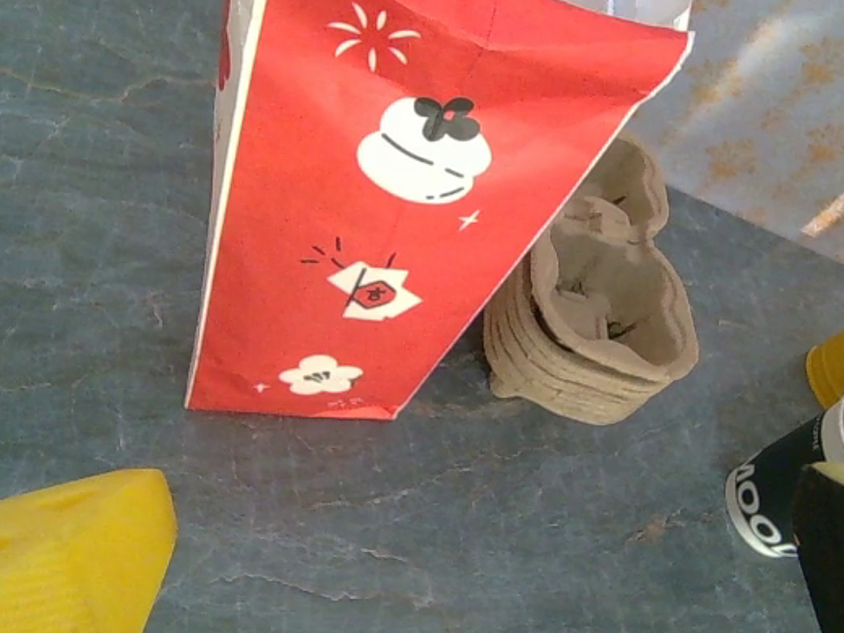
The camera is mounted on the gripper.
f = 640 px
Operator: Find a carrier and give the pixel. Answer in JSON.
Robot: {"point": [602, 302]}
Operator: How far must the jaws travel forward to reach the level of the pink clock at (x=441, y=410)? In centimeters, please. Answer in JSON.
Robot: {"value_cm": null}
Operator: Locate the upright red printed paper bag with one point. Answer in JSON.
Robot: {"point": [413, 180]}
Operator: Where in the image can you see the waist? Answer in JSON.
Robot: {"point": null}
